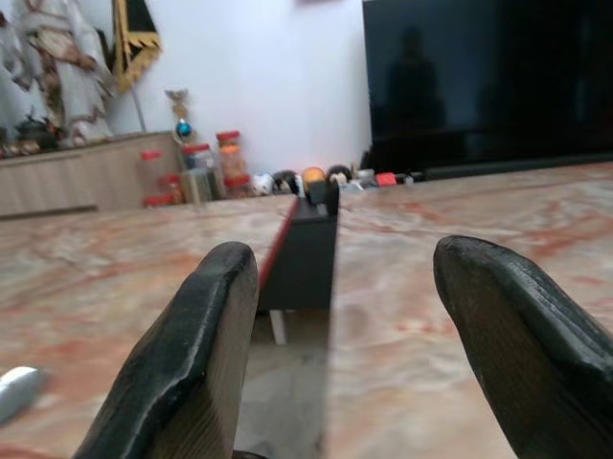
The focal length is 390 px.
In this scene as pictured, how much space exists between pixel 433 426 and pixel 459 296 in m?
0.191

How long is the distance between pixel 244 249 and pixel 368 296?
0.331 meters

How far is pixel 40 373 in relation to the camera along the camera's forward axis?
0.342 metres

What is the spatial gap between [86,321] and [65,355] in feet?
0.229

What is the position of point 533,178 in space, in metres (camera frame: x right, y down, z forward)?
(0.493, -0.109, 0.839)

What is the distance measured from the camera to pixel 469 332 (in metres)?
0.089

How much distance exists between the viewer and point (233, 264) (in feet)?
0.278

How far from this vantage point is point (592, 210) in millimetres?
562

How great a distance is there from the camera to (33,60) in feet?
4.503

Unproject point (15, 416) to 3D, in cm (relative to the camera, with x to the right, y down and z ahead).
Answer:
(-23.1, 14.9, 30.6)

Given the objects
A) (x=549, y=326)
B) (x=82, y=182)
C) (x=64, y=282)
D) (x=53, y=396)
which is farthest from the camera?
(x=82, y=182)

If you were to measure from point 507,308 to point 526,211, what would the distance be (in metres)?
0.615

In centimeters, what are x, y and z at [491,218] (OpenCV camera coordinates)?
(28.1, -1.5, 59.0)

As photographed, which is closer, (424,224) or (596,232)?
(596,232)

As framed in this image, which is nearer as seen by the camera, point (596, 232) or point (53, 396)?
point (53, 396)

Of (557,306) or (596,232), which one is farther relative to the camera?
(596,232)

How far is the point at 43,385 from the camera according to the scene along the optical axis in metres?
0.339

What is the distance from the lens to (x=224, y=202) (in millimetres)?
958

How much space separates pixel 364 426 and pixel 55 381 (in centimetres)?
27.8

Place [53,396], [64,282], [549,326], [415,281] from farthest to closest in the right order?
[64,282] → [415,281] → [53,396] → [549,326]

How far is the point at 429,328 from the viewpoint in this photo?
342mm

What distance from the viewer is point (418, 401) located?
0.265 meters

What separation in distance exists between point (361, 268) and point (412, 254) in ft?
0.235
